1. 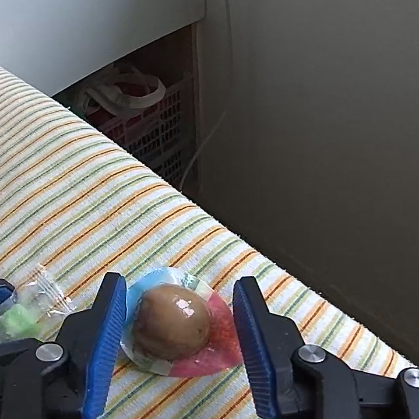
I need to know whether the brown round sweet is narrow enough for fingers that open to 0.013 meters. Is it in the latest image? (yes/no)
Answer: No.
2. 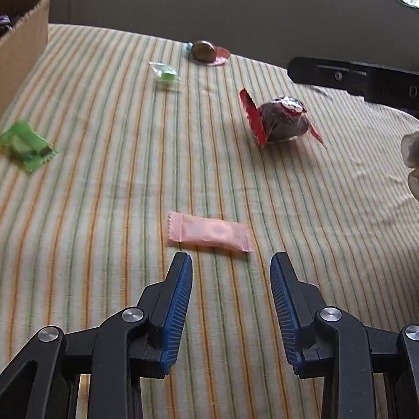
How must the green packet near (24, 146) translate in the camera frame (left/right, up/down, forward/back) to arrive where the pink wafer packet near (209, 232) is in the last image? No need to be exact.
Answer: Right: 0.12 meters / down: 0.05 meters / forward: 0.02 meters.
